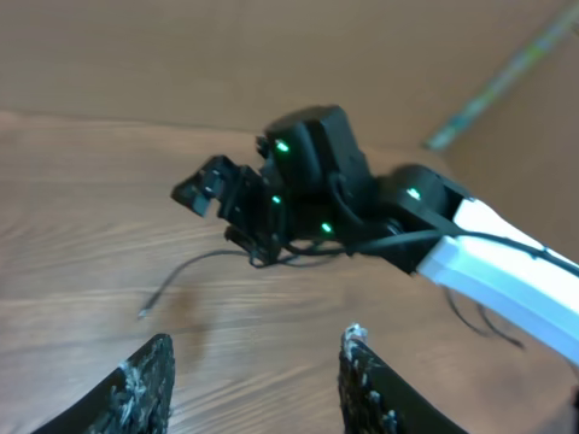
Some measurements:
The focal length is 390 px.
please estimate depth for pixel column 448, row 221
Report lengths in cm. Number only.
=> 29.9
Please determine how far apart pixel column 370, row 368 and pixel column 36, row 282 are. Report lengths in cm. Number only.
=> 61.3
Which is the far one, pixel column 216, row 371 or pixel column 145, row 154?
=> pixel column 145, row 154
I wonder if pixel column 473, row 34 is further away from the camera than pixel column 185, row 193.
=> Yes
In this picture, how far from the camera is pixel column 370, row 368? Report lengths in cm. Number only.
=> 7.7
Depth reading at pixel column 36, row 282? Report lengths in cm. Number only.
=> 54.7
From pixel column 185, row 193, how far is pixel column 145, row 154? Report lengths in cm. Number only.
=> 38.9
